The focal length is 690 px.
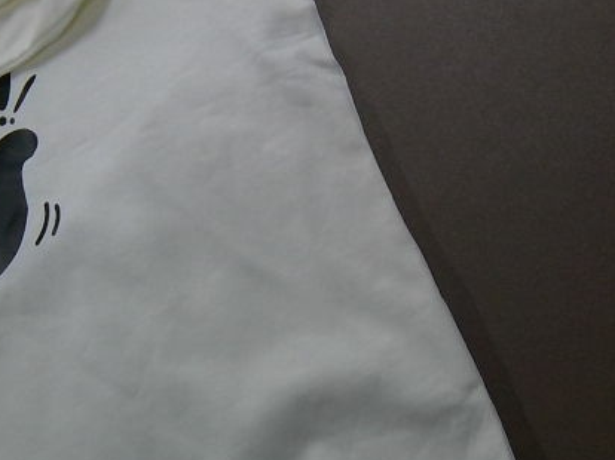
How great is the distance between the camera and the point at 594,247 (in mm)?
259

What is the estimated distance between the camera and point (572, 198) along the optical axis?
0.869 ft

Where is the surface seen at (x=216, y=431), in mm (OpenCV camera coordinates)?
(-39, 85, 286)

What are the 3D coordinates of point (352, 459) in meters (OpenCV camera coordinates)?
(0.018, 0.091, 0.268)

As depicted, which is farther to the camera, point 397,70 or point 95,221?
point 95,221

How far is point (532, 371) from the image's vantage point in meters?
0.257

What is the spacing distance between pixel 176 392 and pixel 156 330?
0.029 m

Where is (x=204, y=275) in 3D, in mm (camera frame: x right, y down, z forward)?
(-46, 20, 303)

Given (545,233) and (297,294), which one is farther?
(297,294)

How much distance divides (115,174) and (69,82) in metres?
0.058

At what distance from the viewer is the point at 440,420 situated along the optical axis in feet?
0.852

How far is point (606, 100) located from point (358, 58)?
0.103 meters

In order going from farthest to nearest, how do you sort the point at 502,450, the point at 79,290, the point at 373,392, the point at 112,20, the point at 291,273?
the point at 112,20 → the point at 79,290 → the point at 291,273 → the point at 373,392 → the point at 502,450

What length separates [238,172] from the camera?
309 mm

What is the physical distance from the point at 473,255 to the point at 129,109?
17.5 cm

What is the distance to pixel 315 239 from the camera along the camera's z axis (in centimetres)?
29.2

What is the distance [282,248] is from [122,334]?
0.084 m

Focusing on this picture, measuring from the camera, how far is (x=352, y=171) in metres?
0.293

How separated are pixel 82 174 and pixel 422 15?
173 millimetres

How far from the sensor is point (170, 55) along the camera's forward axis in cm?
33.2

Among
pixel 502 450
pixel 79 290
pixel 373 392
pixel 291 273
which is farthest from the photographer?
pixel 79 290

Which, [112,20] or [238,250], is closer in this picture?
[238,250]

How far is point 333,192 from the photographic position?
29.4cm
